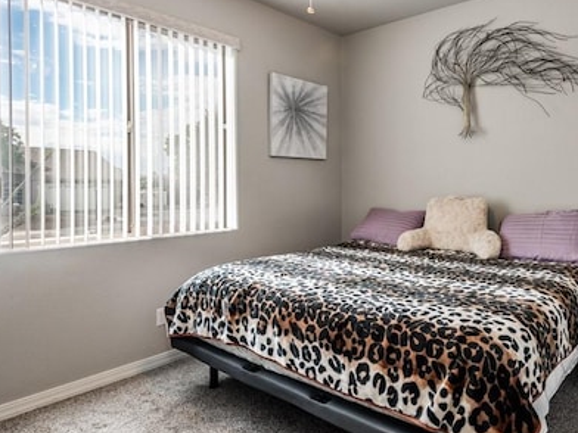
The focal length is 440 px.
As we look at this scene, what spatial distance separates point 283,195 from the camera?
3.84 m

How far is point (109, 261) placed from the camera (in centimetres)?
285

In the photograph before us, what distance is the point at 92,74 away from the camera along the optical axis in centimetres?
275

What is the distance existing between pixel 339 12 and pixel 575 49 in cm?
186

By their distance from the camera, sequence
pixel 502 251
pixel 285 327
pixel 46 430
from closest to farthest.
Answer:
pixel 285 327
pixel 46 430
pixel 502 251

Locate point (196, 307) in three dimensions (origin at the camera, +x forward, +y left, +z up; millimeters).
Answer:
(2465, 483, -493)

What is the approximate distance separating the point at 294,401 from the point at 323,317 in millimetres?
441

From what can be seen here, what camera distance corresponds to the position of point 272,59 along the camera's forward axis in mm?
3707

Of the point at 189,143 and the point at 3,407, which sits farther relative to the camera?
the point at 189,143

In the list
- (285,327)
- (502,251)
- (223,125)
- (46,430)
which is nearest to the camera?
(285,327)

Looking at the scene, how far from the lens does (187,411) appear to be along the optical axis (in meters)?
2.38

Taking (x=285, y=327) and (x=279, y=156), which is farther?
(x=279, y=156)

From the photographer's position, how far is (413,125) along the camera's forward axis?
376 centimetres

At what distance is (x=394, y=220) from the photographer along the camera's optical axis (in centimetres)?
352

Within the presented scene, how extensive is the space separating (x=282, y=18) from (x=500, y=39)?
69.9 inches

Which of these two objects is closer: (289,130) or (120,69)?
(120,69)

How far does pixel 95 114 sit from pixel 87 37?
434 millimetres

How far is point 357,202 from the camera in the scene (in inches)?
167

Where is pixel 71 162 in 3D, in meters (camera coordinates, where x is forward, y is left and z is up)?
(2.67, 1.20, 0.30)

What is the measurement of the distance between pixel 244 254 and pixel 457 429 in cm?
244

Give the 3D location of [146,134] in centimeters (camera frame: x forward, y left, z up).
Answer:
(299, 89, 53)

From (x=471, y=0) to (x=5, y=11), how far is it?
306 centimetres

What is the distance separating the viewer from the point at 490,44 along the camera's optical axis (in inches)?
127
